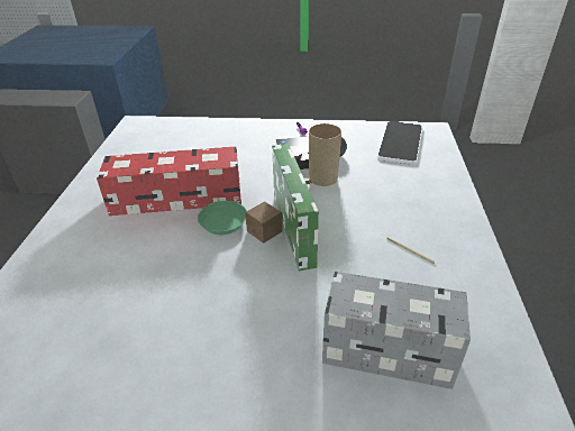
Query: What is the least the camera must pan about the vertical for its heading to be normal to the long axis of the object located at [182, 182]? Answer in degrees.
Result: ~7°.
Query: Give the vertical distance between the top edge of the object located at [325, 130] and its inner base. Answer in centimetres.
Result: ~8.7 cm.
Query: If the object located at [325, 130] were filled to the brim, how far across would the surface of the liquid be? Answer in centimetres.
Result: ~5.3 cm.
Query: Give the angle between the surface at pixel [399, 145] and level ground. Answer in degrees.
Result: ~0°.
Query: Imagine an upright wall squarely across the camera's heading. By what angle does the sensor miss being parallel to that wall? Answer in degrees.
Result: ~38°.
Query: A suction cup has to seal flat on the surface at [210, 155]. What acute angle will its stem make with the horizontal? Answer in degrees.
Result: ~90°.
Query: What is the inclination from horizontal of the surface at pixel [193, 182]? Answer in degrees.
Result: ~90°.
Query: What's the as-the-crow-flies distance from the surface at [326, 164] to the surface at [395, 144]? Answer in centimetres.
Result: ~20.3 cm.
